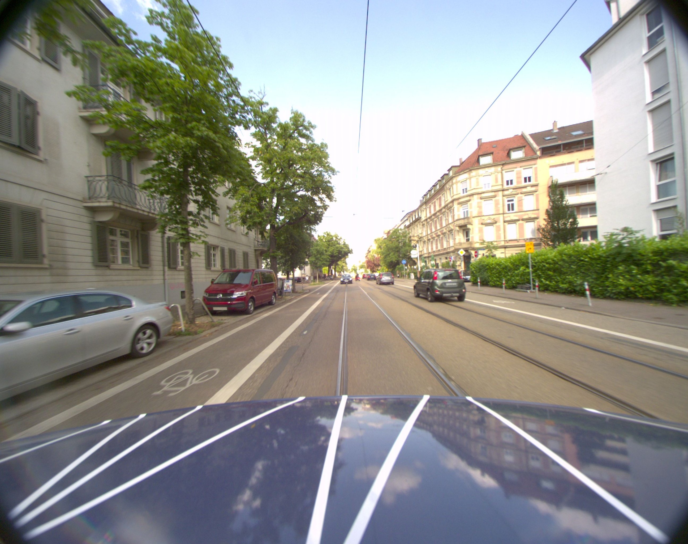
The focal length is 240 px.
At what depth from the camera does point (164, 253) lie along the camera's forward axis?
1234 cm

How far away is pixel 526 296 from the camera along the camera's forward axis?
13.4 metres

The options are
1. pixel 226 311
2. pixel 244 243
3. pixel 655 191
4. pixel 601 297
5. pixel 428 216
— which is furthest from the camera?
pixel 428 216

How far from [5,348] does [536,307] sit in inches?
577

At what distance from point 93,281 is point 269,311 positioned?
257 inches

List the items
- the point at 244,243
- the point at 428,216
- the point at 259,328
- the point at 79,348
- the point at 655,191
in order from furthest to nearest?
the point at 428,216, the point at 244,243, the point at 655,191, the point at 259,328, the point at 79,348

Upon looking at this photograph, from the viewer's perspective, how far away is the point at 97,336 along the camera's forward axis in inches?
160

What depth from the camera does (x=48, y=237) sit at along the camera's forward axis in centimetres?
765

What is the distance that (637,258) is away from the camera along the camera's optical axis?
8852 millimetres

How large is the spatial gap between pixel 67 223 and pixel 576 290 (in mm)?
20675

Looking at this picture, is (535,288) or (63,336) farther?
(535,288)

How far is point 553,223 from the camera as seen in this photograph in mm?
26896

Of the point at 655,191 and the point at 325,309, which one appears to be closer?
the point at 325,309

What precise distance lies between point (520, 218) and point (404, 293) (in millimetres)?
25391

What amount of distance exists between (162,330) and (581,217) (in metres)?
41.9

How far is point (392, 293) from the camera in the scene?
59.2ft

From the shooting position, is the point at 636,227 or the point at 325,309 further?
the point at 636,227

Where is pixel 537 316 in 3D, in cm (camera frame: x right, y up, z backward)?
(653, -141, -821)

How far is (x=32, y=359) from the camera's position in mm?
3220

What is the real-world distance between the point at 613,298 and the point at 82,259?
20.3m

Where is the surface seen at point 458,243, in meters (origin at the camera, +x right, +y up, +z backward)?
(16.98, 4.73, -36.30)

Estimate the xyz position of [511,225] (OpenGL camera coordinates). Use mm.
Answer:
(22451, 6581, -32672)

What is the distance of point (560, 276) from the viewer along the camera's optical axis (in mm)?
12217
